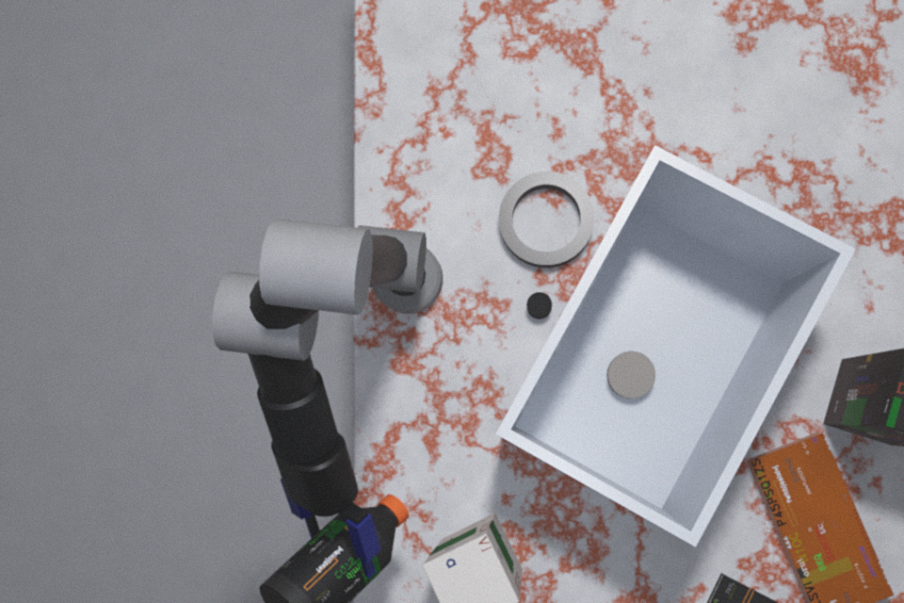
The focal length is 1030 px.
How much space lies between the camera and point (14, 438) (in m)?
1.852

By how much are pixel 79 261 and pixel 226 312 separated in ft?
4.082

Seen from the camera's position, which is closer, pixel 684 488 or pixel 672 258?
pixel 684 488

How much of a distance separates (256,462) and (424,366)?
2.471 ft

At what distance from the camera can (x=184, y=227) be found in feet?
6.129

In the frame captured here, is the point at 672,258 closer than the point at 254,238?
Yes

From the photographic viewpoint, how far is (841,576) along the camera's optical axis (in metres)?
1.073

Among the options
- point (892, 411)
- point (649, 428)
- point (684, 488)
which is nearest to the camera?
point (892, 411)

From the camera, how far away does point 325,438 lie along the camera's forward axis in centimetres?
83.2

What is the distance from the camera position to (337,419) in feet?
5.930

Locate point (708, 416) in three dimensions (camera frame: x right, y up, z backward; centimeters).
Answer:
(28.0, -12.6, -112.4)

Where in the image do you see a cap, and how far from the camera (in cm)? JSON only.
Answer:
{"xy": [539, 305], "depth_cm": 113.3}

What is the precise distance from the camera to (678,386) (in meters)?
1.131

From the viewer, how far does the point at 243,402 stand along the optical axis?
182.5 cm

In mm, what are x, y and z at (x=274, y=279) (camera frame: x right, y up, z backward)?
(-118, 15, -687)

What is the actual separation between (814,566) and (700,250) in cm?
35.6

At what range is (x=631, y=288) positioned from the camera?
1.146 m

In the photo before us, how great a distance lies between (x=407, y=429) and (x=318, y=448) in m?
0.328
